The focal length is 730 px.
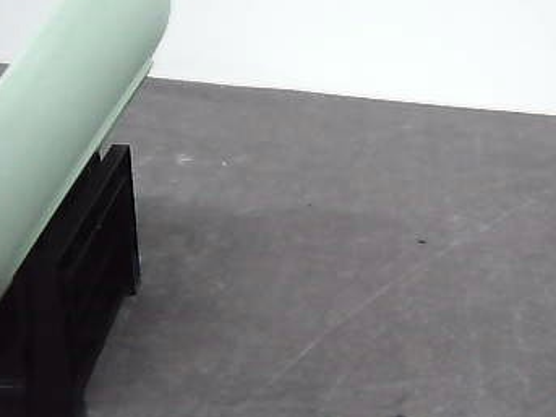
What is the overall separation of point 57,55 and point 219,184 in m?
0.296

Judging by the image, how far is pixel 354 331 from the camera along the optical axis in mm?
368

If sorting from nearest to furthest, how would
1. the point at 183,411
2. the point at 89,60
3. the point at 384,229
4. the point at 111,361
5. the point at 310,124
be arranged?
1. the point at 89,60
2. the point at 183,411
3. the point at 111,361
4. the point at 384,229
5. the point at 310,124

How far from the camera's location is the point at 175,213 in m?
0.478

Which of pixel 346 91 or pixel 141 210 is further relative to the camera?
pixel 346 91

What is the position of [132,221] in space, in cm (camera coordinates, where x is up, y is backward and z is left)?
(-0.7, -38.5, 7.3)

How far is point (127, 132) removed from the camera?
59.6 centimetres

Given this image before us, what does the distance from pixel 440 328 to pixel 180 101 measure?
379mm

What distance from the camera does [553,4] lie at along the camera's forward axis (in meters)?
0.664

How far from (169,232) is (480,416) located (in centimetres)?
22.4

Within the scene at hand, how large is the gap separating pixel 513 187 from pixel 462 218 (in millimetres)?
79

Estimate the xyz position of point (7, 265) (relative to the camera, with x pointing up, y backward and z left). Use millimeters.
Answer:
(-19, -246, 86)

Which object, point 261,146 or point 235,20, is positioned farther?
point 235,20

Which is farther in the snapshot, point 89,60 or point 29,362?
point 29,362

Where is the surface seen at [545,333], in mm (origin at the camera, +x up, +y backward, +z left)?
(-66, -372, -141)

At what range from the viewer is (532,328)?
1.234 ft

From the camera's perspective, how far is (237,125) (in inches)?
24.72

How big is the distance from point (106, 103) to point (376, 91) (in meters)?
0.497

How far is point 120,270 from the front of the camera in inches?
14.78

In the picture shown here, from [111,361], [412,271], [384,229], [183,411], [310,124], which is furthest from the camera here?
[310,124]

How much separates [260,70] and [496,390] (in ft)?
1.510

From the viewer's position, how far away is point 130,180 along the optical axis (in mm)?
379

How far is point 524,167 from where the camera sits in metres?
0.584
